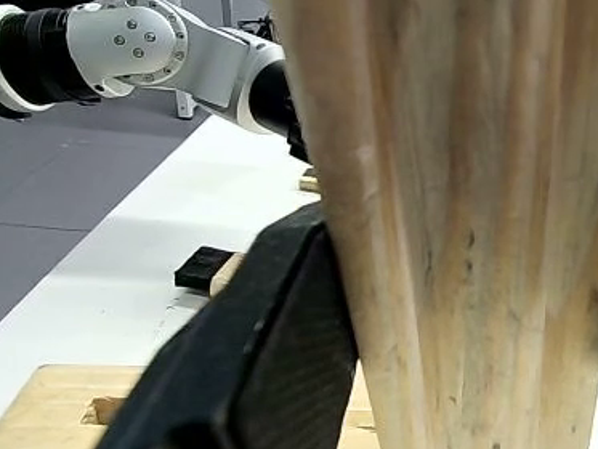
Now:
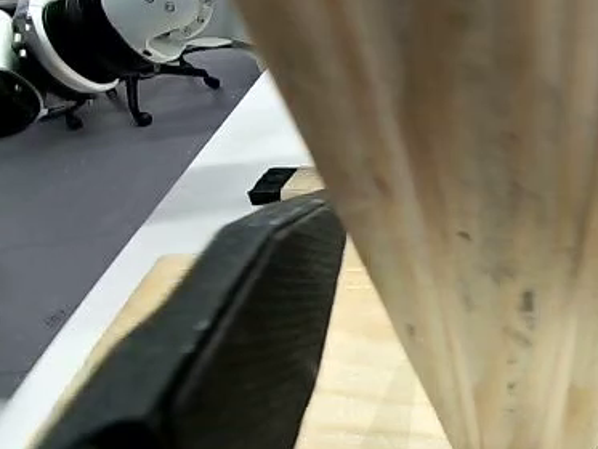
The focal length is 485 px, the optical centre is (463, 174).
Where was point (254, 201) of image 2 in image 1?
[180, 282]
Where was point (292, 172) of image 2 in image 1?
[227, 257]
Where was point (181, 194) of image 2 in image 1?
[95, 249]
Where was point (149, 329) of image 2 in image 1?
on the gripper
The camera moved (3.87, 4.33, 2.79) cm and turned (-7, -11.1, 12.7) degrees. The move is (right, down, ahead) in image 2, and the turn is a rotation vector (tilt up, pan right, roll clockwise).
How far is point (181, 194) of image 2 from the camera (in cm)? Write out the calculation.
In image 1: (95, 249)
Lens distortion: small
Corrected for the turn = (95, 249) rotated by (7, 11.1, -12.7) degrees = (245, 244)
Disparity in x = 245 - 181 = 64 px
Pixels from centre = 245 - 463 = -218 px
Depth = (focal length * move right - pixels from centre * move ahead) / disparity = (485 * 3.87 - (-218) * 2.79) / 64 = (1876.95 - (-608.22)) / 64 = 2485.17 / 64 = 38.8 cm
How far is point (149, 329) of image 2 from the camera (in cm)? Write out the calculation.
In image 1: it moves with the camera, so can't triangulate
Estimated depth: about 5.6 cm
